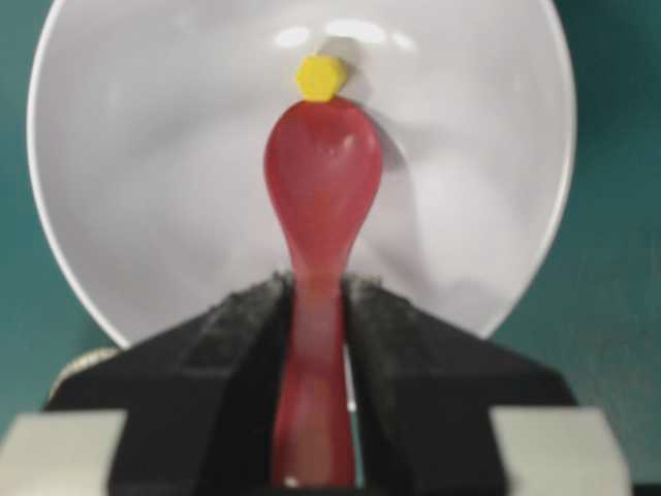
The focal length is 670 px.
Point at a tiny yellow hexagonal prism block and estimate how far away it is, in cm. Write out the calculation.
Pixel: (321, 79)
Endpoints: (295, 78), (346, 78)
Size in pixels = 346 - 295 = 51 px
Actual size ≈ 1.6 cm
Distance = focal length * actual size / size in pixels = 670 * 1.6 / 51 = 21.0 cm
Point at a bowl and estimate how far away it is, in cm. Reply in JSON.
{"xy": [155, 237], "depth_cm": 21.4}
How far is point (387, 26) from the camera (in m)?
0.210
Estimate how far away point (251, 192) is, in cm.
22.6
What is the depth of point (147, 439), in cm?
7.5
